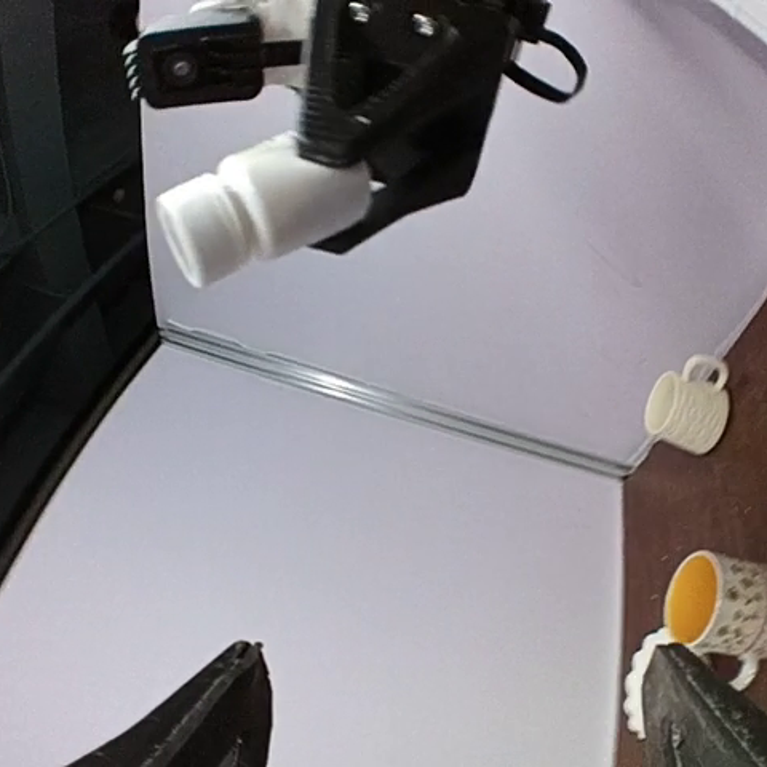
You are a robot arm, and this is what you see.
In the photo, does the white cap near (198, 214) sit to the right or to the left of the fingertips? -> left
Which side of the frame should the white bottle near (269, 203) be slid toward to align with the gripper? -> right
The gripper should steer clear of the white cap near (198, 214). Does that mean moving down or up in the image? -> down
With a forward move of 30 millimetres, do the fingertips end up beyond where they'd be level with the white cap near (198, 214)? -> no
